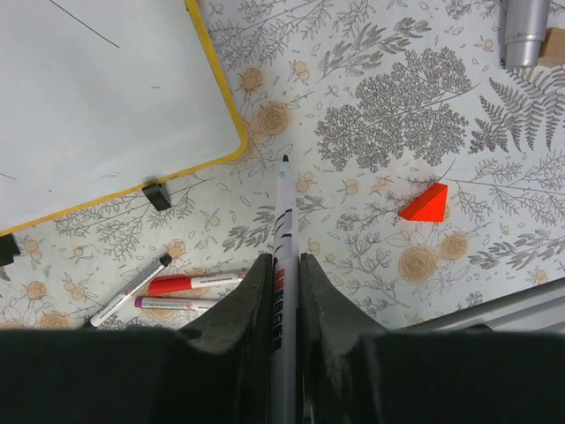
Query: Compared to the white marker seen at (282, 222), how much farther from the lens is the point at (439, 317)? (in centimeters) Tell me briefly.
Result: 24 cm behind.
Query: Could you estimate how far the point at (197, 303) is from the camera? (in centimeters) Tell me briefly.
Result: It's 37 cm away.
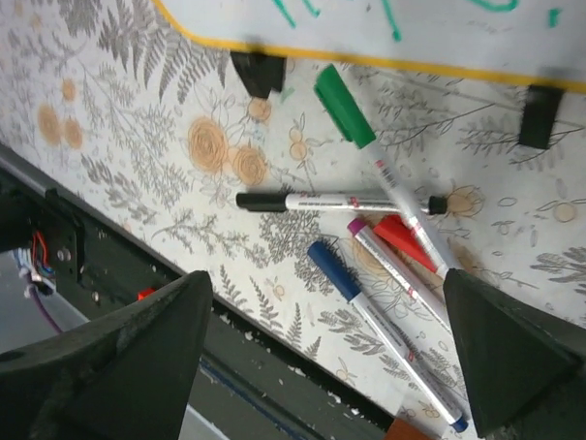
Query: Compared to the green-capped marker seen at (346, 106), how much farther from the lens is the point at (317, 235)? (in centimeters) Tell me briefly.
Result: 7 cm behind.
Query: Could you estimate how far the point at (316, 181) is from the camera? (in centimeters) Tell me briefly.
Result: It's 26 cm away.
